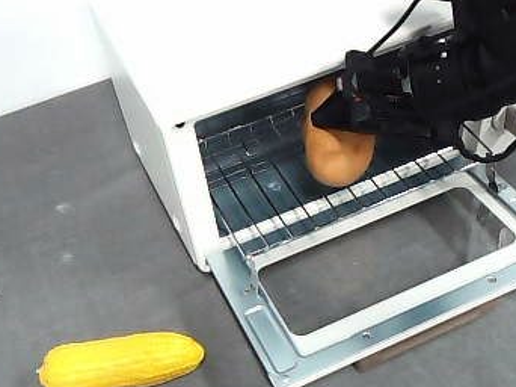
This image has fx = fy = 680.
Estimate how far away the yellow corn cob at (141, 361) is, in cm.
55.3
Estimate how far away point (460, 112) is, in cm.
48.1
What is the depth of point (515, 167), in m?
0.713
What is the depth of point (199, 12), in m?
0.567
